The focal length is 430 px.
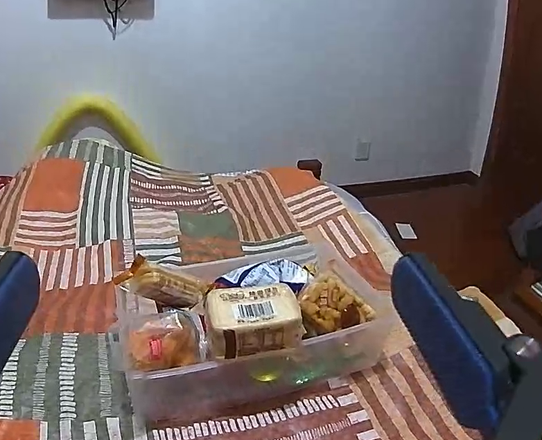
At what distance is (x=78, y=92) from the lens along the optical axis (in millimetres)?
1478

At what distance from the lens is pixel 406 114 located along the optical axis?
6.804 feet

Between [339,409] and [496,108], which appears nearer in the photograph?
[339,409]

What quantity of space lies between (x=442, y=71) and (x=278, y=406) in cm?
208.7

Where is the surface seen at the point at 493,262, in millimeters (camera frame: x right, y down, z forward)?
(1001, 231, 1737)

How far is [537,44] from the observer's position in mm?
1762

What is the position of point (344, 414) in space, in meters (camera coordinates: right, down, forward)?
(0.074, 0.190, 0.381)

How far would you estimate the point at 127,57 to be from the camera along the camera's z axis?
1.476 metres

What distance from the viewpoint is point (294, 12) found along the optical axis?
5.291ft

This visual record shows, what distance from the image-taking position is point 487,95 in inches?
85.54

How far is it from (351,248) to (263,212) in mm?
199

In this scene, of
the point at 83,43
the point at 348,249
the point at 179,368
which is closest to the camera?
the point at 179,368

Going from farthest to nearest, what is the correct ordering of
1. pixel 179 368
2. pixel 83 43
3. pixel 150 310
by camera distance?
pixel 83 43
pixel 150 310
pixel 179 368

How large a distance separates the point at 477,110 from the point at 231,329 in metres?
2.396

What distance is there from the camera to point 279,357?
1.177ft

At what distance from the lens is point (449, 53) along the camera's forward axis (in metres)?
1.984

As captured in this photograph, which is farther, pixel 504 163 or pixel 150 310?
pixel 504 163

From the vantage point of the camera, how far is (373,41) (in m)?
1.802

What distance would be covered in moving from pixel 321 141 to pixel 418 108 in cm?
58.3

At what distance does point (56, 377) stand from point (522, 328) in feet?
4.796

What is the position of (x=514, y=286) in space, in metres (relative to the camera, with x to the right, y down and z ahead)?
(1.019, 0.323, 1.573)

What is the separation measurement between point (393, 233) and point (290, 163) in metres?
0.577

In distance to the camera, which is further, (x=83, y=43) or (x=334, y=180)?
(x=334, y=180)
